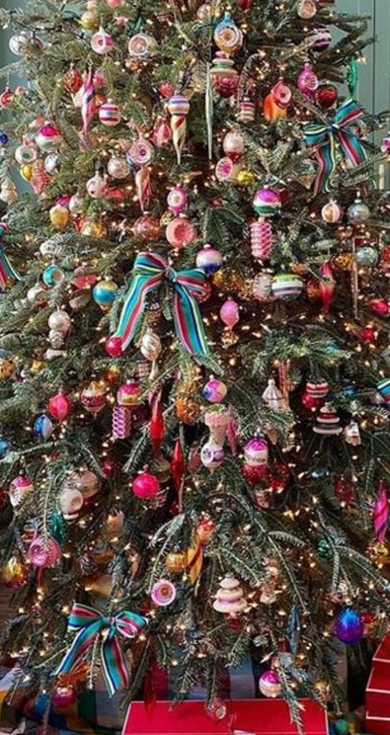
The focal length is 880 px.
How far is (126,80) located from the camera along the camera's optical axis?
1.71 metres

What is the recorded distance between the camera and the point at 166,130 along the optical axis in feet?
5.41

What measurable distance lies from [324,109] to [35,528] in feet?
3.41

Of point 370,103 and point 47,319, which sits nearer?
point 47,319

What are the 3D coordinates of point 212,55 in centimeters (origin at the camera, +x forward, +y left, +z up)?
(170, -3, 60)

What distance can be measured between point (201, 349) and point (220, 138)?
447 mm

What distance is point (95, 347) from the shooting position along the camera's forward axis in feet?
5.72

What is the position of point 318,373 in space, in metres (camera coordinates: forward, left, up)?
(1.65, -0.23, -0.01)

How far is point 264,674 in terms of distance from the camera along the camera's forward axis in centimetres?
166

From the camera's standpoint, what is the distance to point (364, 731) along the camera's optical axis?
1.78 metres

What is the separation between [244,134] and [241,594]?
0.84 metres

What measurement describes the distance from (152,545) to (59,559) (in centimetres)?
19

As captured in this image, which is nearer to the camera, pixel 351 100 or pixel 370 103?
pixel 351 100

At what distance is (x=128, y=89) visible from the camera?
1.70m

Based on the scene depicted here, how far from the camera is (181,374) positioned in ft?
5.26

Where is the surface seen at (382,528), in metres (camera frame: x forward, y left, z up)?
(1.70, -0.36, -0.31)

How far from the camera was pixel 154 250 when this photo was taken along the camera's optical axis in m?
1.69

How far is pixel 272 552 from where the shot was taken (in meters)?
1.60

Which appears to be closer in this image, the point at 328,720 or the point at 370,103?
the point at 328,720

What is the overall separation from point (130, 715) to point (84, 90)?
1.20 meters

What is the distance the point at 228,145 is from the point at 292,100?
214 mm
